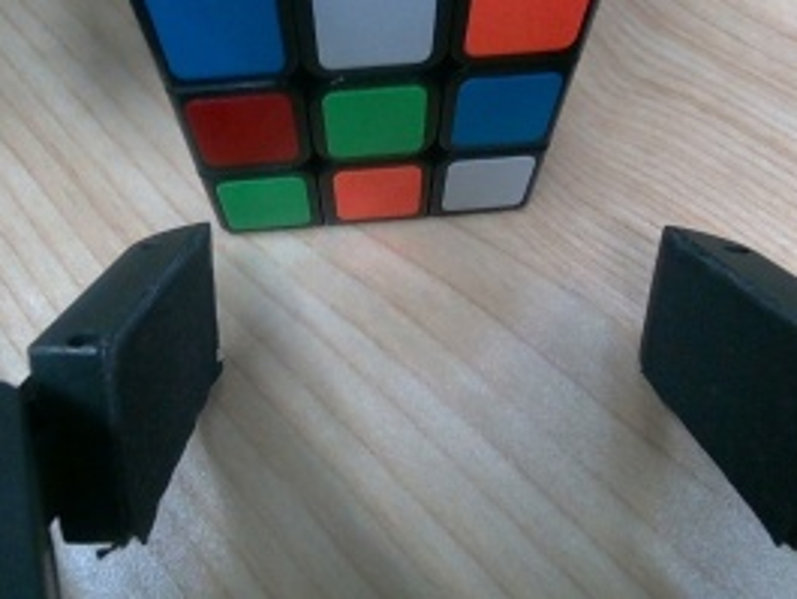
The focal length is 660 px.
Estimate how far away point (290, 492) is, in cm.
9.6
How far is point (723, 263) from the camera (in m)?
0.074
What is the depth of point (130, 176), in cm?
12.5
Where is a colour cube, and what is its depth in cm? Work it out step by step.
Pixel: (368, 46)
Endpoints: (154, 55), (578, 55)
Apparent size = 578 - 154 = 424 px
True size ≈ 5.2 cm
Depth = focal length × true size / apparent size = 660 × 5.2 / 424 = 8.1 cm
